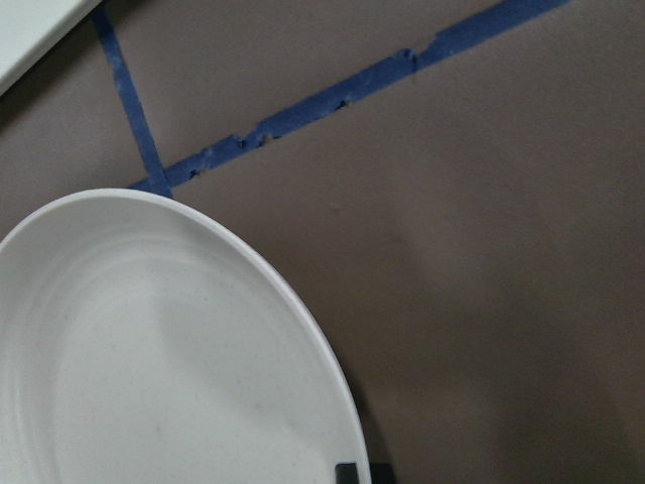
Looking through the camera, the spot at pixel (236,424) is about 19 centimeters away.
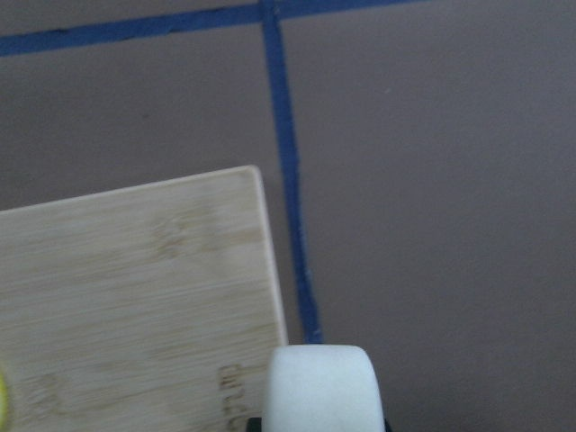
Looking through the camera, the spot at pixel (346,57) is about 23 centimeters away.
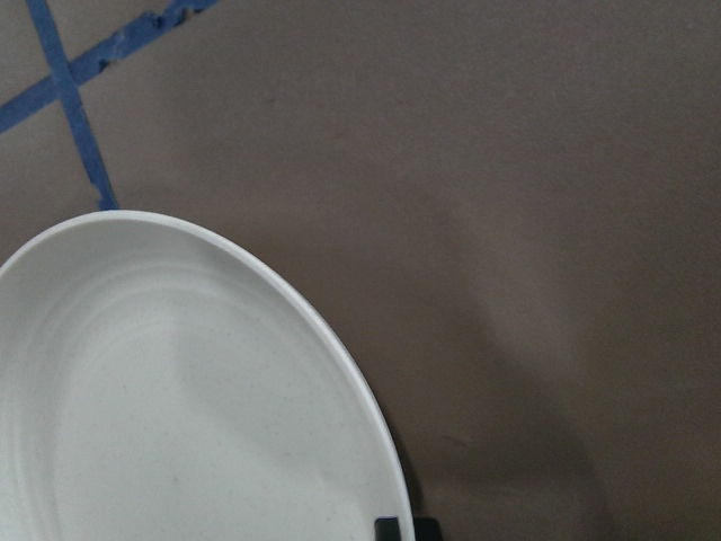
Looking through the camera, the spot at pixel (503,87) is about 15 centimeters away.
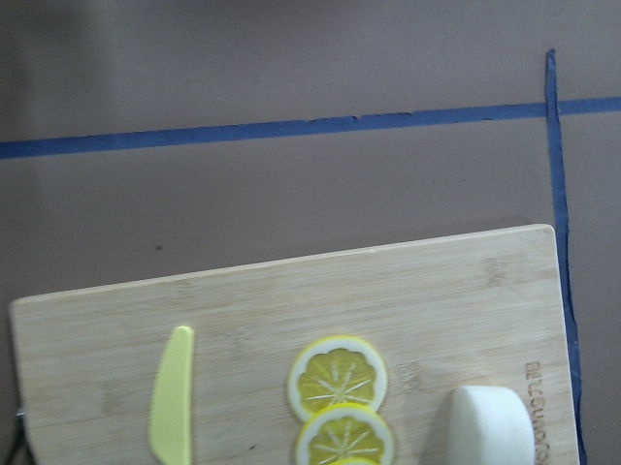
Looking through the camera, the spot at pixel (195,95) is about 28 centimeters away.
